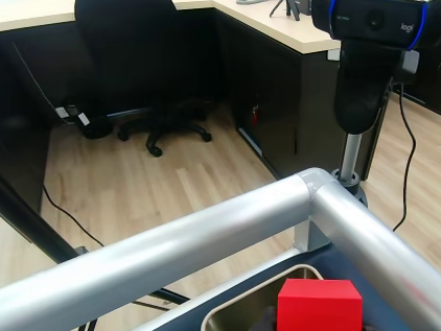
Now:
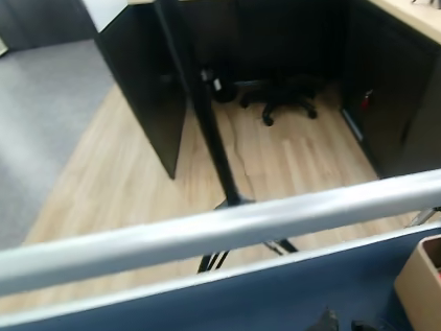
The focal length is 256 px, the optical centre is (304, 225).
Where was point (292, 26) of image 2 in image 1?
[154, 48]
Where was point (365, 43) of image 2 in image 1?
[238, 59]
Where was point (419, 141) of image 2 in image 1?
[310, 149]
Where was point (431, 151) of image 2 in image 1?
[324, 157]
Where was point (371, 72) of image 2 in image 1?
[251, 88]
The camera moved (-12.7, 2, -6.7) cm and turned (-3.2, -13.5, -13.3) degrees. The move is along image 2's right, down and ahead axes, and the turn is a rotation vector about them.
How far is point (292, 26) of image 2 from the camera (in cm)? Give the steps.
Same point in image 1: (154, 48)
Lens distortion: small
Corrected for the turn = (154, 48) rotated by (3.2, 13.5, 13.3) degrees = (264, 20)
Parallax in x = 264 - 292 = -28 px
Pixels from centre = 264 - 304 = -40 px
Depth = (focal length · move right - pixels from centre · move ahead) / parallax = (256 · (-12.7) - (-40) · (-6.7)) / (-28) = (-3251.2 - 268) / (-28) = -3519.2 / (-28) = 125.7 cm
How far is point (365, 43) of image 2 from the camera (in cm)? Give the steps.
Same point in image 1: (238, 59)
Lens distortion: small
Corrected for the turn = (238, 59) rotated by (3.2, 13.5, 13.3) degrees = (340, 37)
Parallax in x = 340 - 365 = -25 px
Pixels from centre = 340 - 304 = 36 px
Depth = (focal length · move right - pixels from centre · move ahead) / parallax = (256 · (-12.7) - 36 · (-6.7)) / (-25) = (-3251.2 - (-241.2)) / (-25) = -3010 / (-25) = 120.4 cm
